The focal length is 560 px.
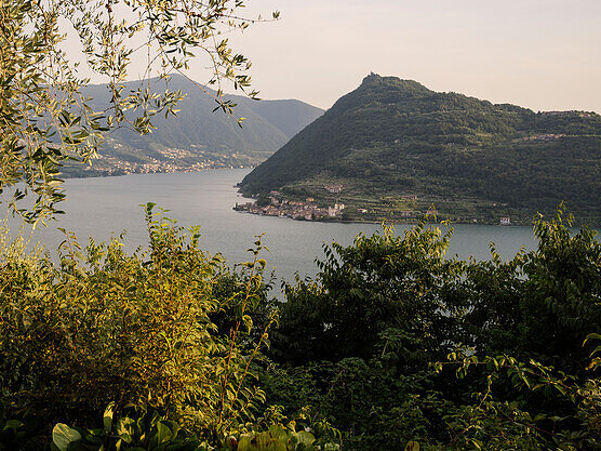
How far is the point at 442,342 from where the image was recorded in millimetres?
8175

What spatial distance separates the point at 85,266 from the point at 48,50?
6.15ft

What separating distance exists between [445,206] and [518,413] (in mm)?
18738

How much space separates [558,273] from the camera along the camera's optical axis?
6911mm

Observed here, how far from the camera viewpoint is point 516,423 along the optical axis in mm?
4287

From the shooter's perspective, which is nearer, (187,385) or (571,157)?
(187,385)

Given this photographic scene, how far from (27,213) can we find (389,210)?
63.3 feet

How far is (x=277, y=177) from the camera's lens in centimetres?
3741

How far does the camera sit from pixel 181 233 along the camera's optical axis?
4097mm

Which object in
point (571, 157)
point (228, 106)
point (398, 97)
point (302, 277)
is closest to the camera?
point (228, 106)

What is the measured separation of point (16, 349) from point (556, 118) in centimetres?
3180

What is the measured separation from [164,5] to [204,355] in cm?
223

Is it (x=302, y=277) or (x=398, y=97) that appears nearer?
(x=302, y=277)

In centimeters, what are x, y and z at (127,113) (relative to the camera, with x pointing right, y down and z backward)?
(-113, -73, -344)

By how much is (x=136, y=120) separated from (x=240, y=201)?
104 feet

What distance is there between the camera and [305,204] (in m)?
26.7

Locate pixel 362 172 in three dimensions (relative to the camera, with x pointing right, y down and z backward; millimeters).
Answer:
(3156, -2938, -30732)

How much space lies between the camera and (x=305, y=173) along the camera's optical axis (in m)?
35.1

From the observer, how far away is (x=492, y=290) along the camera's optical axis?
7948 millimetres

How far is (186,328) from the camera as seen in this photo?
345 cm

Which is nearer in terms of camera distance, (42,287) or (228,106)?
(228,106)

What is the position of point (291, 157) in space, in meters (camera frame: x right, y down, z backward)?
(-0.83, -5.07, -40.97)

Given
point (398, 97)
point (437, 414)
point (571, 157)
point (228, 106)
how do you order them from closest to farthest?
point (228, 106) < point (437, 414) < point (571, 157) < point (398, 97)
